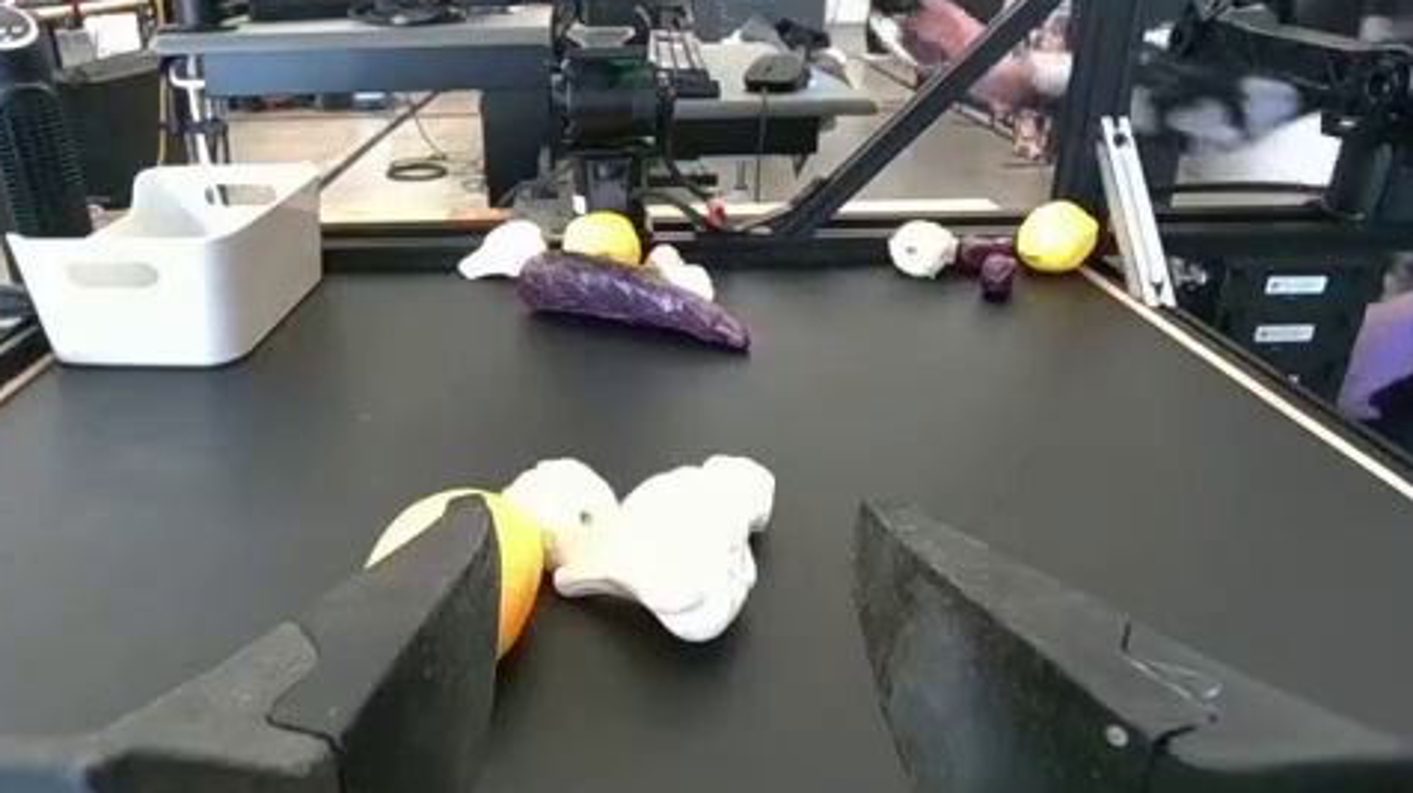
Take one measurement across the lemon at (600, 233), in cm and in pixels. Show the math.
Actual size ~ 5.4 cm
Edges: (567, 227), (640, 242)
Size in pixels = sqrt((640 - 567)**2 + (242 - 227)**2) = 75 px
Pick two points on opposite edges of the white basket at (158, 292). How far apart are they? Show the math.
Actual size ~ 19.5 cm
Edges: (22, 271), (319, 263)
Size in pixels = sqrt((319 - 22)**2 + (271 - 263)**2) = 297 px
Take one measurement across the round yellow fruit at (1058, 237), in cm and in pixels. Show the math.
Actual size ~ 5.3 cm
Edges: (1019, 237), (1096, 237)
Size in pixels = 1096 - 1019 = 77 px
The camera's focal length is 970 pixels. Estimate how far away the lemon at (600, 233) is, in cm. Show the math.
Depth = focal length * actual size / size in pixels = 970 * 5.4 / 75 = 69.8 cm
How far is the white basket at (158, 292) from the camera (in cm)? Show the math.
Depth = focal length * actual size / size in pixels = 970 * 19.5 / 297 = 63.7 cm
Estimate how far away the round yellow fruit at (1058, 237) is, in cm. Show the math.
Depth = focal length * actual size / size in pixels = 970 * 5.3 / 77 = 66.8 cm
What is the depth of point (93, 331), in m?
0.595
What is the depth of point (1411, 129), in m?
0.687
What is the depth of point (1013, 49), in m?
0.734
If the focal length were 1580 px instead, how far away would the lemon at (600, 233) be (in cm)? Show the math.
Depth = focal length * actual size / size in pixels = 1580 * 5.4 / 75 = 113.8 cm
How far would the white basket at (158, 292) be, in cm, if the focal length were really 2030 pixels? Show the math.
Depth = focal length * actual size / size in pixels = 2030 * 19.5 / 297 = 133.3 cm
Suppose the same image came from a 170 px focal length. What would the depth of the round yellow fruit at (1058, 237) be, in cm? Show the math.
Depth = focal length * actual size / size in pixels = 170 * 5.3 / 77 = 11.7 cm
